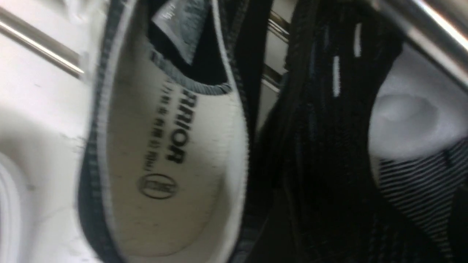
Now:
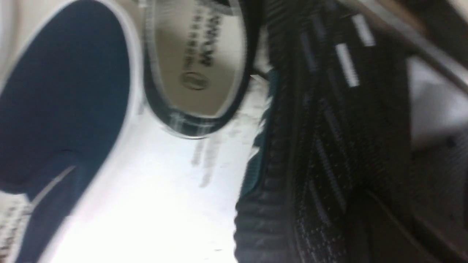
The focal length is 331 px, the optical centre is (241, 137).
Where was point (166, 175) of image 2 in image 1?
out of view
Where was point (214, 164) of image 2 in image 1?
out of view
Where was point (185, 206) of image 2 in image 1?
out of view
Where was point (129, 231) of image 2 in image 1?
out of view
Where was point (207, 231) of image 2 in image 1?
out of view
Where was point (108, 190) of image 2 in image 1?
out of view
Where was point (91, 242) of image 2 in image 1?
out of view
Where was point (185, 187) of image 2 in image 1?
out of view
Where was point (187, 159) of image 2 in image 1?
out of view
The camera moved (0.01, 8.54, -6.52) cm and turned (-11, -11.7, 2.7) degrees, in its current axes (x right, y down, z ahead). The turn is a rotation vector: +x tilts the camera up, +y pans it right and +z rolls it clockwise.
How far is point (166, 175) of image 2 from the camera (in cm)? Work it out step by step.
Match in image 1: out of view, so can't triangulate
Depth by eye ≈ 30.6 cm
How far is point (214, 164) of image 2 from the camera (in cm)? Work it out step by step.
Match in image 1: out of view, so can't triangulate
Depth by eye ≈ 31.6 cm
